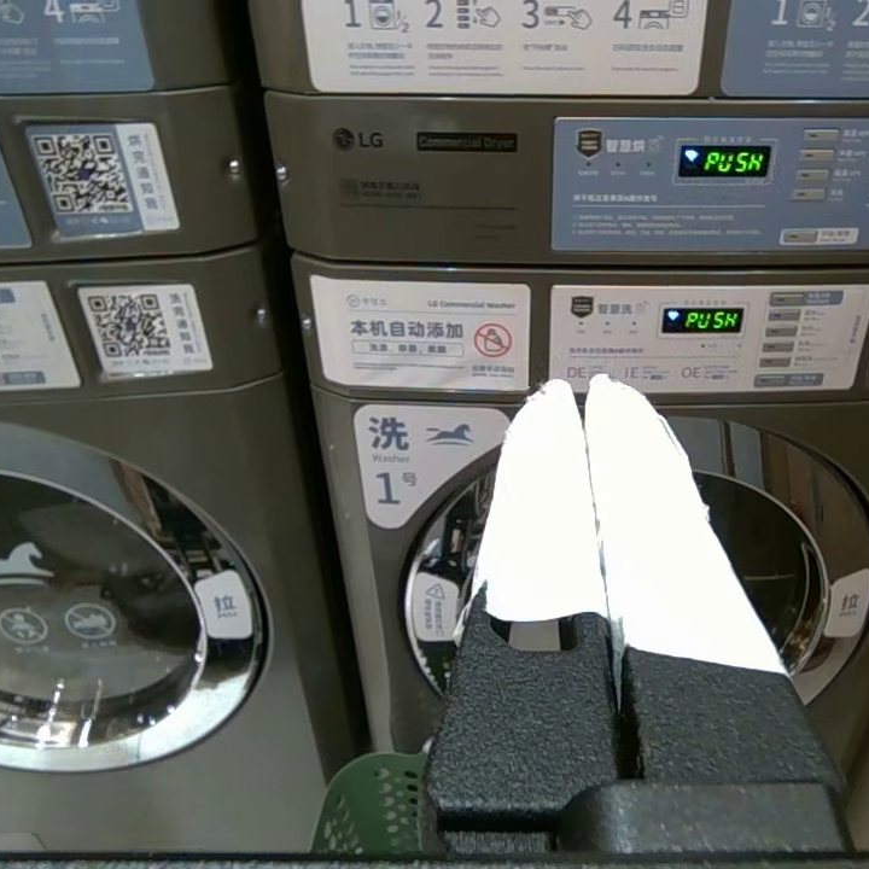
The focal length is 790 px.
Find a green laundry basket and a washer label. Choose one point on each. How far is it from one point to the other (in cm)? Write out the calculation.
Green laundry basket: pixel (366, 824), depth ≈ 107.2 cm
Washer label: pixel (677, 339), depth ≈ 68.8 cm
Difference across the image ≈ 70.5 cm
Depth difference = 107.2 − 68.8 = 38.4 cm
Total distance = √(difference across the image² + depth difference²) = √(70.5² + 38.4²) = 80.3 cm
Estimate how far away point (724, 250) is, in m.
0.642
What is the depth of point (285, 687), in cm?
98.5
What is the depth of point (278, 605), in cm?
91.2
